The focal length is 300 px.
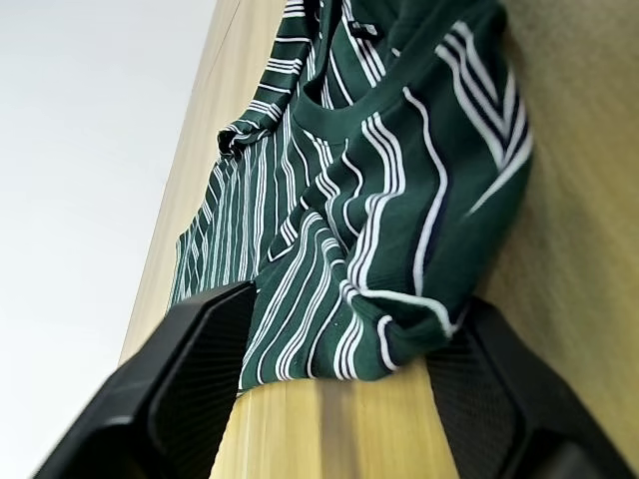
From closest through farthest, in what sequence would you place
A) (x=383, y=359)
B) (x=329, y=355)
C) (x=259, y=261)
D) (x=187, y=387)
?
(x=187, y=387) → (x=383, y=359) → (x=329, y=355) → (x=259, y=261)

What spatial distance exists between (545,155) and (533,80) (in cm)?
2.5

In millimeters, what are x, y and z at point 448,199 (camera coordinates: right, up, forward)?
(35, 17, 84)

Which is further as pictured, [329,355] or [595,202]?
[329,355]

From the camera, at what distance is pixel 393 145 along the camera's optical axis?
107 millimetres

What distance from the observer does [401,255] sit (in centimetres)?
8.3

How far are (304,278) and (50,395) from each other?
28.27 inches

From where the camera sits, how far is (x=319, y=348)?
4.65 inches

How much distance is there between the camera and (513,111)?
0.08 metres

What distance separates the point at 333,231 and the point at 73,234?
0.73 m

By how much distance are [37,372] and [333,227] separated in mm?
741

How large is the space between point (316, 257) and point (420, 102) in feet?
0.25

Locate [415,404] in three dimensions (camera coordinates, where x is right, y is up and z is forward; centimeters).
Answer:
(2.8, -4.4, 9.3)

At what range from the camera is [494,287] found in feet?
0.27

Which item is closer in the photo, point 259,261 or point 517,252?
point 517,252

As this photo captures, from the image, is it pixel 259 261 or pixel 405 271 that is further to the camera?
pixel 259 261

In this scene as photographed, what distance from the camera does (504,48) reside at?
95 mm

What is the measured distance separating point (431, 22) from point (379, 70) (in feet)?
0.12

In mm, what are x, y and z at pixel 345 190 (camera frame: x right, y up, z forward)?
(10, 30, 132)

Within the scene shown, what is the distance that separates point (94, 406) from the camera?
0.05 meters

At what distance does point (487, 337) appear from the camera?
62mm

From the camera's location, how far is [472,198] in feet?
0.27

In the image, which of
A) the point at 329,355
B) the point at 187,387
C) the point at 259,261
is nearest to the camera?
the point at 187,387
